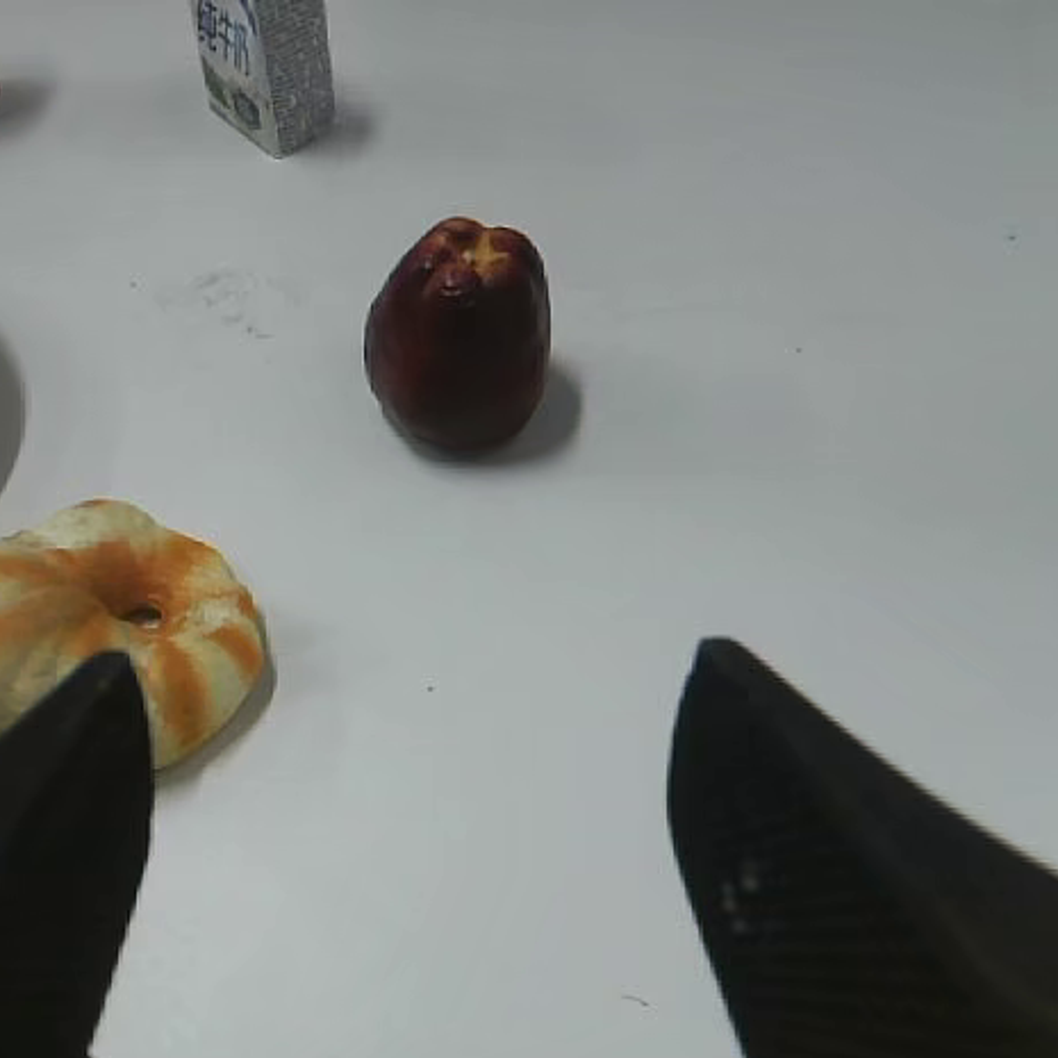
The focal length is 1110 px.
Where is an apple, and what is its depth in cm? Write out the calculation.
Pixel: (458, 324)
Endpoints: (457, 217), (457, 451)
Size in the image = 451 - 217 = 234 px
Physical size ≈ 8.5 cm
Depth = focal length · physical size / size in the image = 1110 · 8.5 / 234 = 40.3 cm
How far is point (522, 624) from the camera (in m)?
0.38
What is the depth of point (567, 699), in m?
0.37
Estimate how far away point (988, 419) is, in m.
0.43
